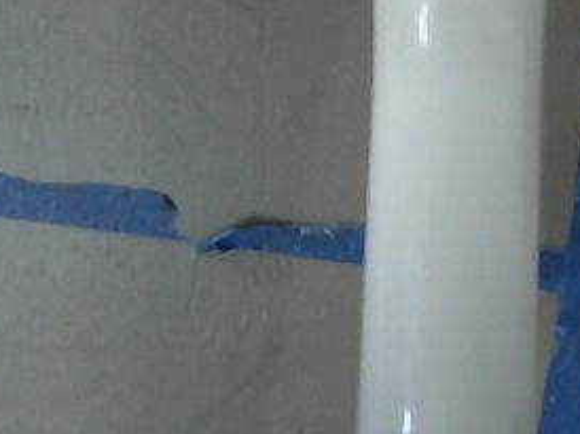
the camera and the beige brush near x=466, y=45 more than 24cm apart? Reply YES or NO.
NO
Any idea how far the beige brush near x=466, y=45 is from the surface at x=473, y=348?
3.8cm
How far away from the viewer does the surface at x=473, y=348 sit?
12.1cm
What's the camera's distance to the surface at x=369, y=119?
19.0cm
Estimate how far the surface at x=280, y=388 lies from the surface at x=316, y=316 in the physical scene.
1.8cm
